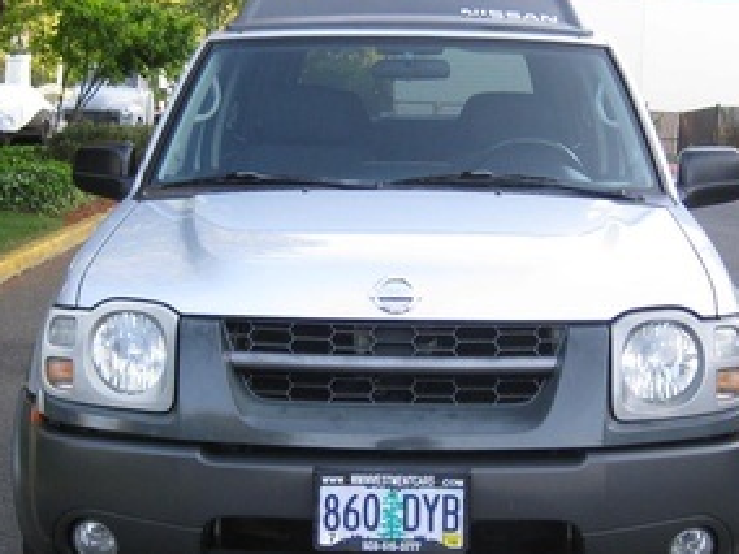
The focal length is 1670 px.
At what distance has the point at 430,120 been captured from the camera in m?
5.54

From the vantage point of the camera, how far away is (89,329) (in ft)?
13.6

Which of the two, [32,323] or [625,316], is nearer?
[625,316]

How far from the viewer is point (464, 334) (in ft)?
13.2

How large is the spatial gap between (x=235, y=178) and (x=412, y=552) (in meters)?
1.75

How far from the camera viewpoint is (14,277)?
45.6ft

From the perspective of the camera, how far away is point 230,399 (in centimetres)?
400

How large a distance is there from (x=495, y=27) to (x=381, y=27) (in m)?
0.40

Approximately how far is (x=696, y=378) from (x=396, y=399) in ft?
2.40

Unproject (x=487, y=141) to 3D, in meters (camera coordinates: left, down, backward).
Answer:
(-0.39, -0.44, -5.48)

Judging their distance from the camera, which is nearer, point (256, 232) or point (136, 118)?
point (256, 232)

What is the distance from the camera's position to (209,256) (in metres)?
4.33

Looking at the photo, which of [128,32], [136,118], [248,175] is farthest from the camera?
[136,118]

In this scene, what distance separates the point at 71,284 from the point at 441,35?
1988 millimetres

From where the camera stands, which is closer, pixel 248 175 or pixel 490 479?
pixel 490 479

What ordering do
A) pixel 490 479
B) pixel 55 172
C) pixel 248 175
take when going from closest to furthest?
pixel 490 479, pixel 248 175, pixel 55 172

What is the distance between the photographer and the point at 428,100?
5.63 meters

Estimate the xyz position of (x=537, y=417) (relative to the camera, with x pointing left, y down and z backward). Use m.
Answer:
(-0.40, 0.33, -3.97)

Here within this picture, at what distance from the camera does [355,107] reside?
558 cm

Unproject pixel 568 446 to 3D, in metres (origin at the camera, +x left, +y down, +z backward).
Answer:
(-0.47, 0.40, -3.92)

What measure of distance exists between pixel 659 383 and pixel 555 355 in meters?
0.27

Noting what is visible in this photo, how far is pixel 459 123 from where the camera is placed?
5537 mm

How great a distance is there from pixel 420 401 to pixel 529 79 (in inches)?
79.6
